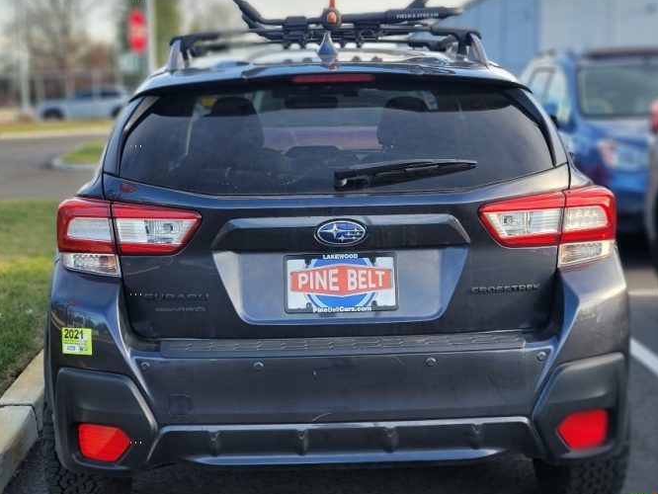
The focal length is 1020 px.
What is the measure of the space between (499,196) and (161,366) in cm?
118

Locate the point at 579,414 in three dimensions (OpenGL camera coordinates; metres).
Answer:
(0.80, -0.54, -3.27)

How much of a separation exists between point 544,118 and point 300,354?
3.88 feet

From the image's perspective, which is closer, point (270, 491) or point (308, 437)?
point (308, 437)

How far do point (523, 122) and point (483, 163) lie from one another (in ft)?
0.84

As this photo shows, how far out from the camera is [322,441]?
314 cm

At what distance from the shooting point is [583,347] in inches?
128

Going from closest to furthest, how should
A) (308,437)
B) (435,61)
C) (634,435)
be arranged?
(308,437)
(435,61)
(634,435)

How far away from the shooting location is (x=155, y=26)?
7875 centimetres

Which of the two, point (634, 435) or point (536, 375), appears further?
point (634, 435)

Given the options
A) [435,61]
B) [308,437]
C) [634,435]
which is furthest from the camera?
[634,435]

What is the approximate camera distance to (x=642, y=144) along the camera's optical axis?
926 centimetres

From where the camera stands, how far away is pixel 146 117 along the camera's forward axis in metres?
3.45

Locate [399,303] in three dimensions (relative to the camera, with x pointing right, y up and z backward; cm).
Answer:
(22, -18, -318)

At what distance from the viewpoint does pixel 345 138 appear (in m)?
3.40

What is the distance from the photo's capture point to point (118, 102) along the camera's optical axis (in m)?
44.0

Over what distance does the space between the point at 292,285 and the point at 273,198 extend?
28cm

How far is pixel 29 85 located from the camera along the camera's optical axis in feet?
148

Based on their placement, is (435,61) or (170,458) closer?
(170,458)

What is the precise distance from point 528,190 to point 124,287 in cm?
133

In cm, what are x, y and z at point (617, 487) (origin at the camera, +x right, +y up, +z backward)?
(105, -87, -369)

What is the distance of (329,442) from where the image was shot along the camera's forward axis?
10.3 feet

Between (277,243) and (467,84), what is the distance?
904 mm
